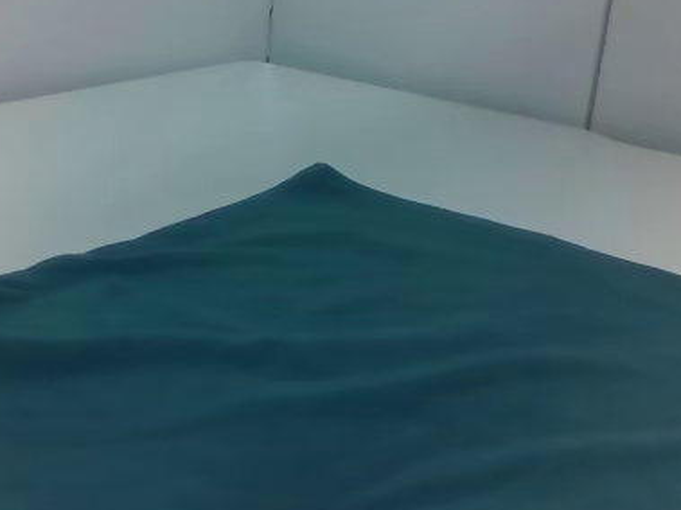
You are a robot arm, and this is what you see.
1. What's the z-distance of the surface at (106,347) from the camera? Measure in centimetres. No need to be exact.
48 centimetres.
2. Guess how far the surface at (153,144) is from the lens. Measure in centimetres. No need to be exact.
84 centimetres.
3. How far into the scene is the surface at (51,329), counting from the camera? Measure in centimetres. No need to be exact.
49 centimetres.
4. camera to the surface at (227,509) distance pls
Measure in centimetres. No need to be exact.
38 centimetres.
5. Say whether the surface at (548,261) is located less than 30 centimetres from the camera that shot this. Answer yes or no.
No.
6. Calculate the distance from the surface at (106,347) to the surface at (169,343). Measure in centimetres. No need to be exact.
3 centimetres.
